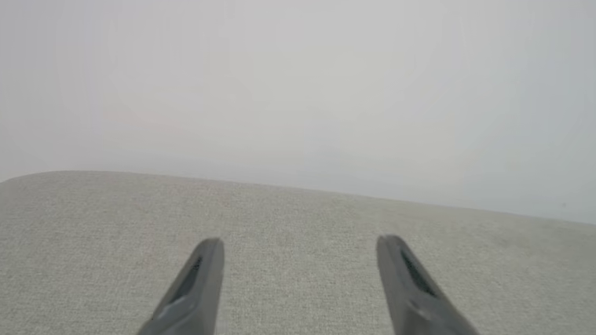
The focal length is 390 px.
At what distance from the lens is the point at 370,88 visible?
1.956ft

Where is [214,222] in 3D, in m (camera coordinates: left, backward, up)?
(0.081, -0.368, -0.053)

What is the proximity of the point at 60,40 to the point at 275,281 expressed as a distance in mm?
456

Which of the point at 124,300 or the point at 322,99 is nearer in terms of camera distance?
the point at 124,300

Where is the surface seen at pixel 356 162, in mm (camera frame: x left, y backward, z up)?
(-98, -653, 9)

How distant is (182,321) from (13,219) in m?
0.375

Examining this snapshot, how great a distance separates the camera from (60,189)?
41.3 cm

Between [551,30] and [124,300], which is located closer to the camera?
[124,300]

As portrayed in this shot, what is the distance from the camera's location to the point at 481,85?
24.19 inches

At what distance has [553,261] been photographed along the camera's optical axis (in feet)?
1.126

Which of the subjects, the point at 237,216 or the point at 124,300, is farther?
the point at 237,216

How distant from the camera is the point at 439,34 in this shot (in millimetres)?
570

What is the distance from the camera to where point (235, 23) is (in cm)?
53.4

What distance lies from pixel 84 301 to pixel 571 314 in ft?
1.210

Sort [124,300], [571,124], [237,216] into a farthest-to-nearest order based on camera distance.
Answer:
[571,124] → [237,216] → [124,300]

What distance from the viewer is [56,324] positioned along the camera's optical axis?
25.0 centimetres

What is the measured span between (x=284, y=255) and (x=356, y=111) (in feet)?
1.124

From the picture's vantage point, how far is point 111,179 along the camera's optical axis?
44.0 cm

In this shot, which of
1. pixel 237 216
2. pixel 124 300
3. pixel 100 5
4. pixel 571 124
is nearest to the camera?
pixel 124 300

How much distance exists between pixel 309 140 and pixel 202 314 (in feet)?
1.813

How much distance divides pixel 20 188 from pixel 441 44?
581 millimetres

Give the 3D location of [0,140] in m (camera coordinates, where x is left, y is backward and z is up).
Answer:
(0.446, -0.568, 0.042)

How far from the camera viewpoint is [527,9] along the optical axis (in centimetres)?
56.5
